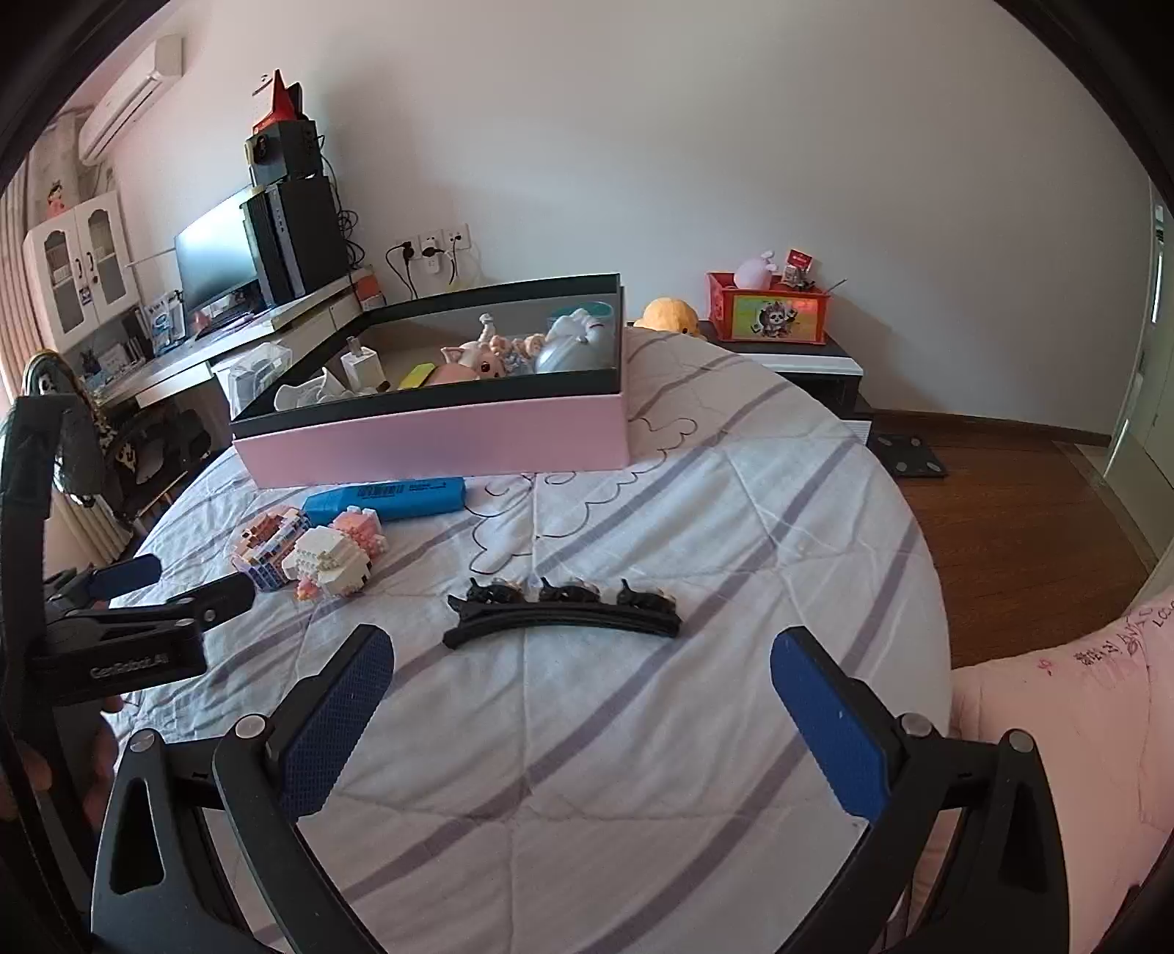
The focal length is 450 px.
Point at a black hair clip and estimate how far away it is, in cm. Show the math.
Pixel: (495, 607)
Edge pixels: (459, 614), (674, 602)
Size in pixels = sqrt((674 - 459)**2 + (614 - 602)**2) = 215 px
True size ~ 8.3 cm
Depth = focal length * true size / size in pixels = 450 * 8.3 / 215 = 17.4 cm
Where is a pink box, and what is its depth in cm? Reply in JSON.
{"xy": [532, 422], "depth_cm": 23.3}
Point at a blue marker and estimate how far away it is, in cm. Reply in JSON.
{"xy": [401, 498], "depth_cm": 23.1}
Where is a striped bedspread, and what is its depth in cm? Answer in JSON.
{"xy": [536, 789], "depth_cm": 12.1}
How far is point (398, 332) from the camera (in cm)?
43.1
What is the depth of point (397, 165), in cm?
103.4
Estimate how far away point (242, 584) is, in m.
0.160
